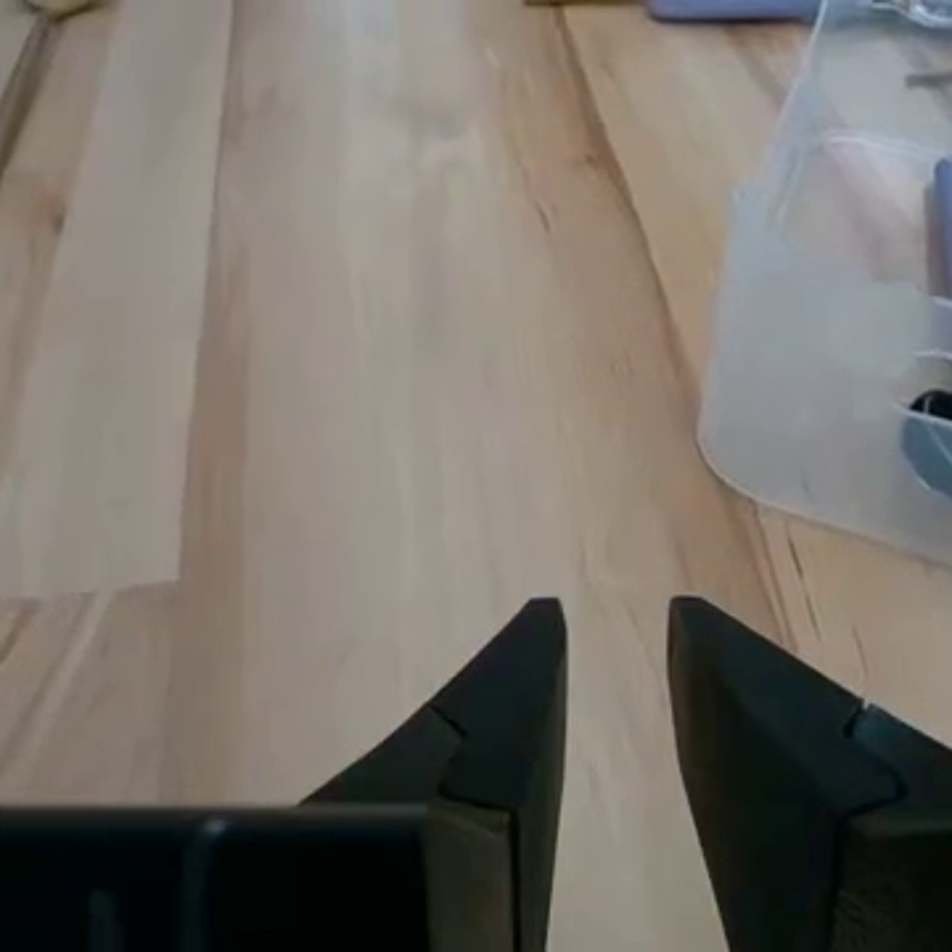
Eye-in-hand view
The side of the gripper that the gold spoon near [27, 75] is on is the left.
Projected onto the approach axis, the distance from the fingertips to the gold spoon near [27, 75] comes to 0.26 meters.
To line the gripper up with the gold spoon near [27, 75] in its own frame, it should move 0.21 meters to the left and 0.09 meters up.
